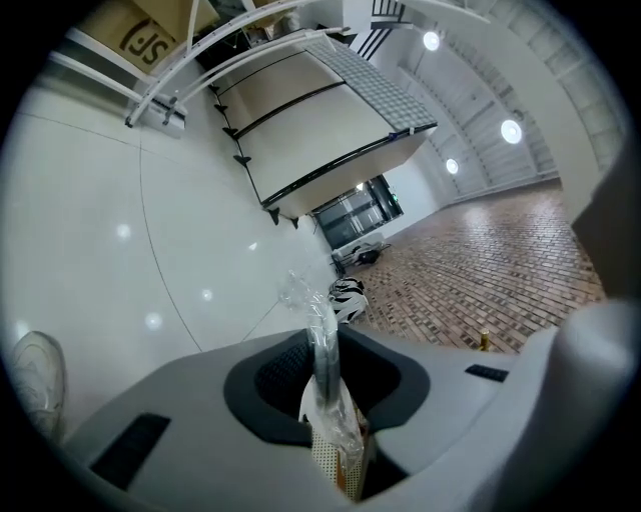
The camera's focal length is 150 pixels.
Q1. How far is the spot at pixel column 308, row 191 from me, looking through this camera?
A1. 130.4 cm.

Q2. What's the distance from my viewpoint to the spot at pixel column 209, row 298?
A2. 41.5 cm.

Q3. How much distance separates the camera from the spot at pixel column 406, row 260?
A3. 246.3 cm.

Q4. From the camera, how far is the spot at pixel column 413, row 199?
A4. 510.1 cm.

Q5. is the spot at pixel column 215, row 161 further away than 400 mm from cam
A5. Yes.

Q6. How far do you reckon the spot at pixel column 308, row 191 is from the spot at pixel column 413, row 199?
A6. 543.3 cm.

